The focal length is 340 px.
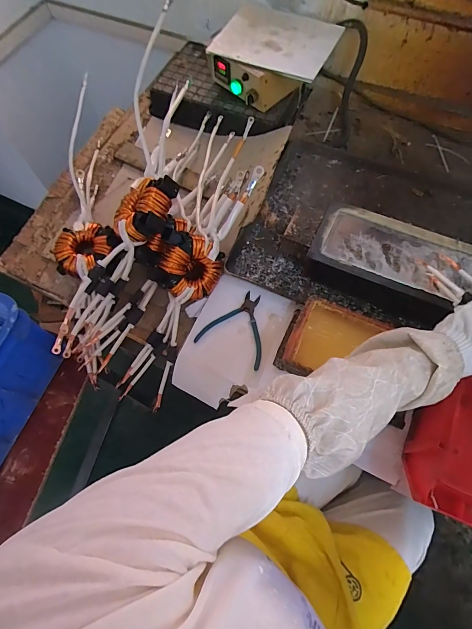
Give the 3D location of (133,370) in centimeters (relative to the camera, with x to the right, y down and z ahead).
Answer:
(-19.6, 10.7, 65.3)

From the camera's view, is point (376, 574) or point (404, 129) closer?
point (376, 574)

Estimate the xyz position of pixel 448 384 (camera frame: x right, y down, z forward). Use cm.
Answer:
(24.0, 7.9, 38.6)

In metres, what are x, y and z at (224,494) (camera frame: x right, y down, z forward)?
(-0.008, 0.117, 0.221)

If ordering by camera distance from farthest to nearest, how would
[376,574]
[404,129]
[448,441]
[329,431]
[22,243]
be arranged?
1. [404,129]
2. [22,243]
3. [376,574]
4. [448,441]
5. [329,431]

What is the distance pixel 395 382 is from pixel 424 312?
1.055 ft

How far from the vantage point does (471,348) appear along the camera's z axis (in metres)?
0.407

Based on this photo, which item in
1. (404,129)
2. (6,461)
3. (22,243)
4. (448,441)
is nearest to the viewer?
(448,441)

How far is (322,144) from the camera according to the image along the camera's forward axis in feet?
2.641

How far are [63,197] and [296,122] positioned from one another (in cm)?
59.8

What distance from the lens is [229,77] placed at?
0.803 meters

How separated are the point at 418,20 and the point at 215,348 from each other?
817mm

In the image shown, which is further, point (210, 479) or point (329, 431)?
point (329, 431)

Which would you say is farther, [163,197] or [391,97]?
[391,97]

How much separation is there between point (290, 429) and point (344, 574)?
14.69 inches

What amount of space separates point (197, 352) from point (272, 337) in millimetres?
141

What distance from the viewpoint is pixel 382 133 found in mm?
846

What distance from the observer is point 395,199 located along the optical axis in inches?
29.25

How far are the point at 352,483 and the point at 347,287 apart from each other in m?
0.359

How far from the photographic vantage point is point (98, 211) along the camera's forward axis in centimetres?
80.1

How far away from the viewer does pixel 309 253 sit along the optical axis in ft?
1.993

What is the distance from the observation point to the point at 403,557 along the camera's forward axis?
51.4cm

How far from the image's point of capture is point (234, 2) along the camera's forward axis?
861mm
